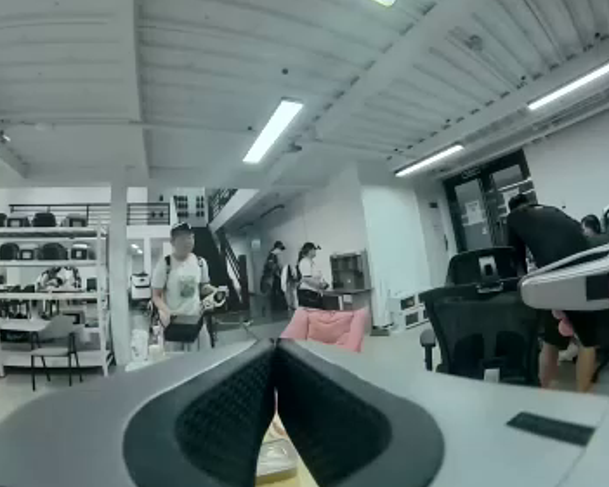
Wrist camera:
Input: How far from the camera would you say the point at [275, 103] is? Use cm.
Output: ~249.2 cm.
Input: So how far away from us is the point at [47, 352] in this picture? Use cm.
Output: ~199.5 cm.
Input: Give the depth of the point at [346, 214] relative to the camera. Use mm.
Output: ~4494 mm.
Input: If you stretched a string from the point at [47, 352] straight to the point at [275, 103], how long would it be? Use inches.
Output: ~145.9 in.
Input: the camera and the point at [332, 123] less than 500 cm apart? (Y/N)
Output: Y.
